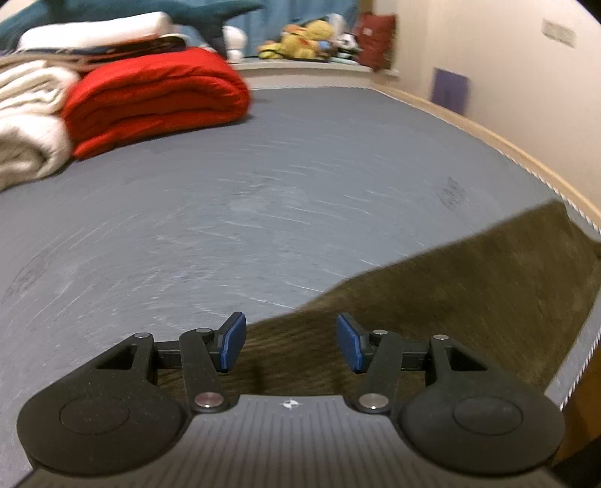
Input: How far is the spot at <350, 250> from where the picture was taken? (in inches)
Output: Looks like 14.3 inches.
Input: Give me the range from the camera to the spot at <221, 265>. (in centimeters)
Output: Roughly 33.4 centimeters.
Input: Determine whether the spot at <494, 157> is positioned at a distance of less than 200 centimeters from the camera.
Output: Yes.
